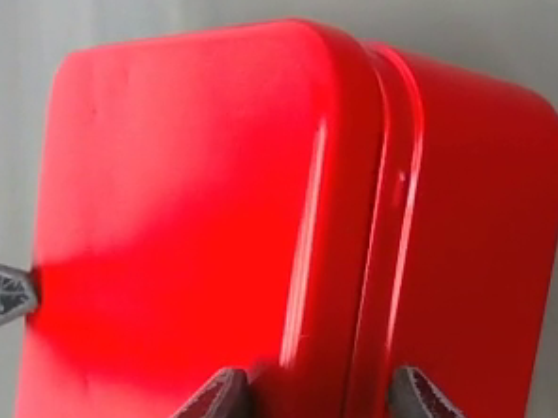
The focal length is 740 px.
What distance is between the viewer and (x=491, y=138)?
153 millimetres

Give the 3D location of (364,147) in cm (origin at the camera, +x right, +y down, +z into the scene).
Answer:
(1.6, -1.1, 13.9)

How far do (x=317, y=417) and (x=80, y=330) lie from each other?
0.122m

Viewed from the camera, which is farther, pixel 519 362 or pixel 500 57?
pixel 500 57

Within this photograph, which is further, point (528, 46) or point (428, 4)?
point (428, 4)

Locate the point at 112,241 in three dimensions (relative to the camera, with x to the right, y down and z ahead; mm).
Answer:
(-49, 10, 222)

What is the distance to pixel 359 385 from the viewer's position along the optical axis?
14.3cm

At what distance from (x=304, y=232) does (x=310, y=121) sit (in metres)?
0.021

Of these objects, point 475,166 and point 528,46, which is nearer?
point 475,166

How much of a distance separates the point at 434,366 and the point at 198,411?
0.196 feet

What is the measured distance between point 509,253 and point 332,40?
0.197 feet

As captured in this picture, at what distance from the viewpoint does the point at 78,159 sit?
0.844 feet

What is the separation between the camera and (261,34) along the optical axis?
161 millimetres

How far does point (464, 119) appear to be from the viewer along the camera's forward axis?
0.149 m

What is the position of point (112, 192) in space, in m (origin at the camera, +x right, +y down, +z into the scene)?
(-0.049, -0.004, 0.226)

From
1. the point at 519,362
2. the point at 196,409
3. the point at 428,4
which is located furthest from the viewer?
the point at 428,4

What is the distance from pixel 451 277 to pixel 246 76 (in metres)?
0.061

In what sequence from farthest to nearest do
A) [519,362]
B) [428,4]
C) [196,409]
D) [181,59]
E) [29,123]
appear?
[29,123] > [428,4] > [181,59] > [519,362] > [196,409]

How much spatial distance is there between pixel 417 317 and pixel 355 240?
0.075ft

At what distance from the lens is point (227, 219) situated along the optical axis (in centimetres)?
16.4

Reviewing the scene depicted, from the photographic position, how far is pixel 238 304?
0.156 metres

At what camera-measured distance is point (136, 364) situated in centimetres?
19.7

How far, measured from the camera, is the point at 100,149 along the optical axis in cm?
23.8
